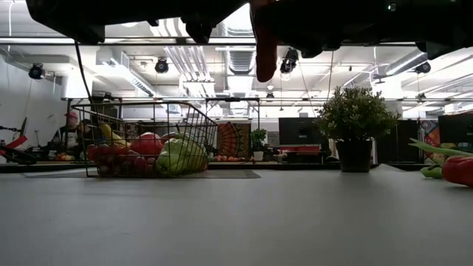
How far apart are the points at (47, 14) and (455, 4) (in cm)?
44.7
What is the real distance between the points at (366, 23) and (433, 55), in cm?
9.2
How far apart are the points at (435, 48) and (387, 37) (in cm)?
6.1
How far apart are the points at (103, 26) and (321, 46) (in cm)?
28.6
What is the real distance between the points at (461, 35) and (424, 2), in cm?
5.6
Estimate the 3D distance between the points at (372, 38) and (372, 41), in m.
0.01
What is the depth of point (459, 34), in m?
0.25
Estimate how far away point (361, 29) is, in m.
0.26
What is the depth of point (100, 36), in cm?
29.4
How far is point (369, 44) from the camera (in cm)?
29.2
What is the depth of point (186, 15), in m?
0.29
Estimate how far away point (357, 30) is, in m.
0.26
